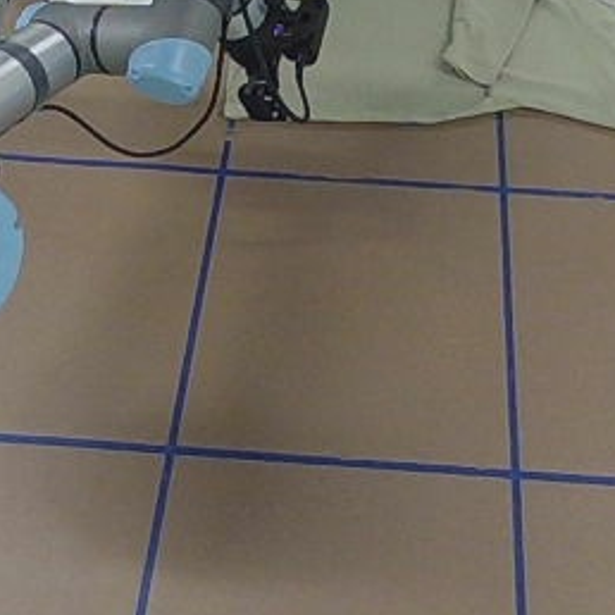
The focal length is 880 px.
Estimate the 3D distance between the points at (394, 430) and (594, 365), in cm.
26.3
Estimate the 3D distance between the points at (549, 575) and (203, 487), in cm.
39.1
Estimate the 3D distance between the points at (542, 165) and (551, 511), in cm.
49.1
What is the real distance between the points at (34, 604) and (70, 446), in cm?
17.1
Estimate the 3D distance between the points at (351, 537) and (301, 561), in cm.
6.0
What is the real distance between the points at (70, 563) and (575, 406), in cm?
60.2
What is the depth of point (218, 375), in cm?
107.9
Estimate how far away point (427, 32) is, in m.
1.413
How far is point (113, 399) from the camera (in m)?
1.059
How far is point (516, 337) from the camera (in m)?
1.112
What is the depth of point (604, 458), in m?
1.018
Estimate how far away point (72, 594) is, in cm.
93.3
